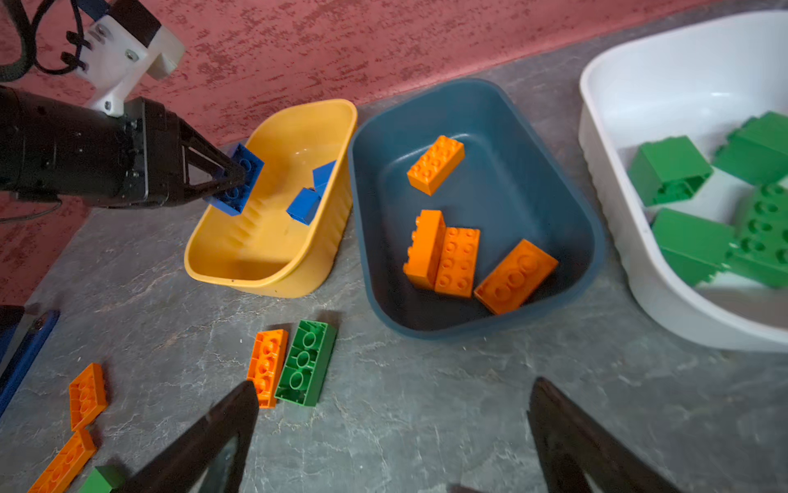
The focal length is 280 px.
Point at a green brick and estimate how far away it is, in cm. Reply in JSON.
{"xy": [299, 387], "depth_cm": 23.5}
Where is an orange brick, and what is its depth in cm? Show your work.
Pixel: (526, 266)
Opposite edges: (488, 307), (542, 250)
Size in the image = √((542 − 488)² + (307 − 250)²) = 79 px
Actual size ≈ 6.5 cm
Depth = focal length × actual size / size in the image = 280 × 6.5 / 79 = 23.0 cm
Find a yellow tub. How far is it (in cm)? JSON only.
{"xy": [255, 252], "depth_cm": 35.8}
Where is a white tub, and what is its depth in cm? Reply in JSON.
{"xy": [685, 81], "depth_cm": 25.8}
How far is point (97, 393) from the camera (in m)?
0.31
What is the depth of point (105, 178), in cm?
18.6
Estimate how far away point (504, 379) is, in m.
0.21
